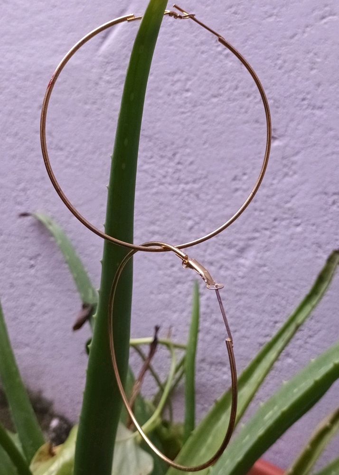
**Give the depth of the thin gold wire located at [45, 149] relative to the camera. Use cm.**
17.4

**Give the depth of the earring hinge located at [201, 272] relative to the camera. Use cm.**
17.4

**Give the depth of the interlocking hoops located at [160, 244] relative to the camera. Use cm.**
18.6

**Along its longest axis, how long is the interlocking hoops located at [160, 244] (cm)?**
11.9

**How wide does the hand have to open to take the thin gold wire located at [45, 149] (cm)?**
6.4

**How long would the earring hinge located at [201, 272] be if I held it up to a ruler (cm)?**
1.2

